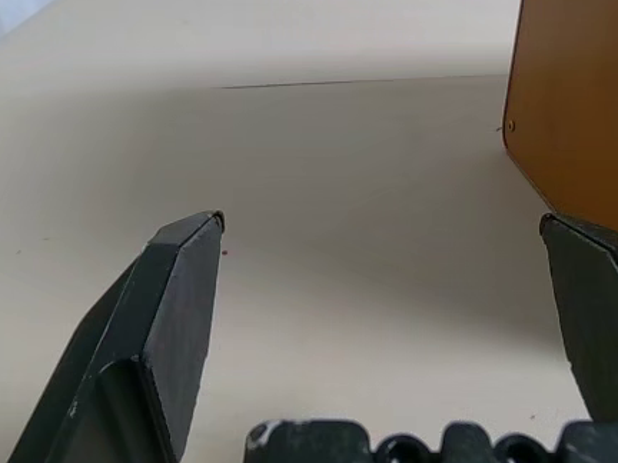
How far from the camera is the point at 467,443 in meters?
0.063

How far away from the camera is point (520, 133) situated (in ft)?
0.869

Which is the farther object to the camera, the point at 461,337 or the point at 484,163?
the point at 484,163

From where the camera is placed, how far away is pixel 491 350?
6.82 inches

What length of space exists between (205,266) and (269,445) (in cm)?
4.2

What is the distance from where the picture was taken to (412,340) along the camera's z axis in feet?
0.591

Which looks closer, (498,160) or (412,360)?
(412,360)

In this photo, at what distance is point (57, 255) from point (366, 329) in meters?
0.131

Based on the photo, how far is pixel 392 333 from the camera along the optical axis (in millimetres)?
184

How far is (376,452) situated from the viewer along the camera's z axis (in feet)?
0.208

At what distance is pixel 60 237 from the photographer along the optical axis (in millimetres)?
245

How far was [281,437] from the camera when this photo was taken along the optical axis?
0.063 m

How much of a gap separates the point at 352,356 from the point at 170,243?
10.3cm

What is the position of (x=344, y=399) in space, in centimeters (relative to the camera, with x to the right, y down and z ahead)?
(1.0, 4.8, 16.3)

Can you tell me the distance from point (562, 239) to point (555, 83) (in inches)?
6.07

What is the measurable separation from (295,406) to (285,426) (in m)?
0.103

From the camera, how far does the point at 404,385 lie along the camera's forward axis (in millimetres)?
165

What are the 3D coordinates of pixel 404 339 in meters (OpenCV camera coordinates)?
(0.030, 0.034, 0.181)

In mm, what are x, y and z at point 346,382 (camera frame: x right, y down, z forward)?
(11, 44, 169)
